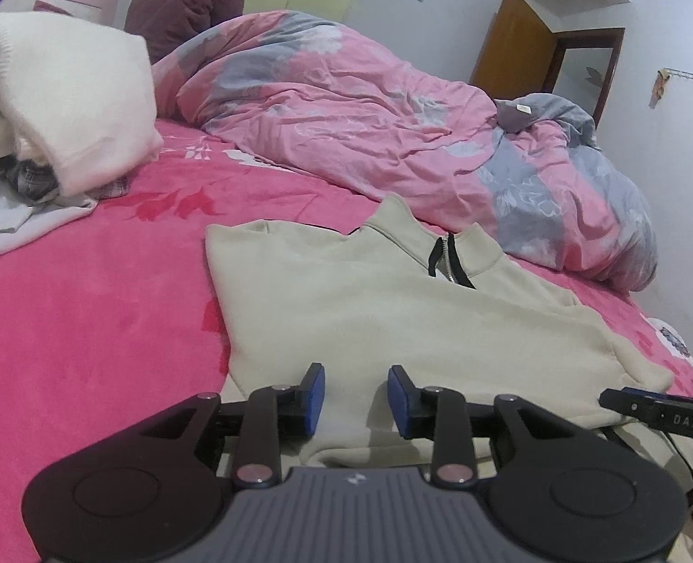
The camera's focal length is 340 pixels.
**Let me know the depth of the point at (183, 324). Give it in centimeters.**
17.0 centimeters.

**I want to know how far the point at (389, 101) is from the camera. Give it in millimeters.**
701 millimeters.

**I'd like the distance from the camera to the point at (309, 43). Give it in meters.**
0.642 meters.

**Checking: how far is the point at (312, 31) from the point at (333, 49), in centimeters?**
8.1 centimeters.

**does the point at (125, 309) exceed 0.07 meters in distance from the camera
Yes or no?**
Yes.

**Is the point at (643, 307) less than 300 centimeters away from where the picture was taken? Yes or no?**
Yes.

